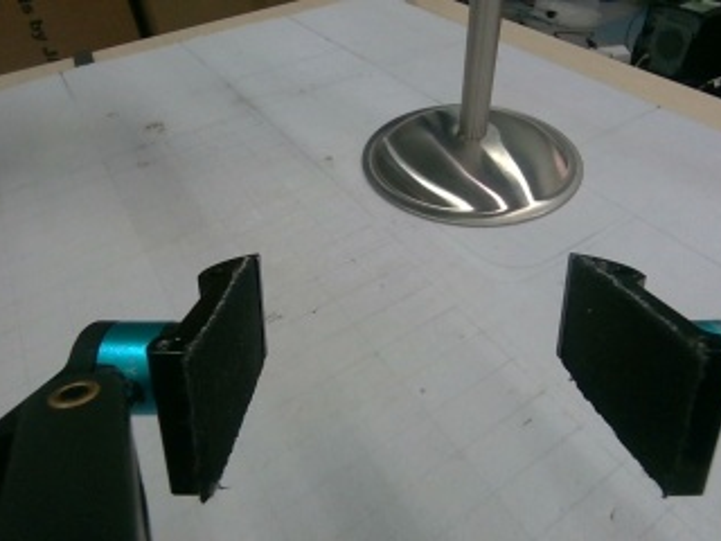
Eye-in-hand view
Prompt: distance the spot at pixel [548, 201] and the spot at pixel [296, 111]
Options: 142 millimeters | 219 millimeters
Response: 219 millimeters

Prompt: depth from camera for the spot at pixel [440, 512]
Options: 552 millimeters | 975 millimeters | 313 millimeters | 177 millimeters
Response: 177 millimeters

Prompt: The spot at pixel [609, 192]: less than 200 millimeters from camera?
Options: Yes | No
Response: No

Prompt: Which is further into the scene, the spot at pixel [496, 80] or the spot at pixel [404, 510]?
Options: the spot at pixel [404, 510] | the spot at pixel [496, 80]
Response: the spot at pixel [496, 80]

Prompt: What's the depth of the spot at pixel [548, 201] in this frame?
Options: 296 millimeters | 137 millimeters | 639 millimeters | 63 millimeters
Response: 296 millimeters

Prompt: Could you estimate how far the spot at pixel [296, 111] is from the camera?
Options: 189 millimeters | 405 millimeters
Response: 405 millimeters

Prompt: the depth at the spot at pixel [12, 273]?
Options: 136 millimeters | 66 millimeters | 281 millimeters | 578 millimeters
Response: 281 millimeters

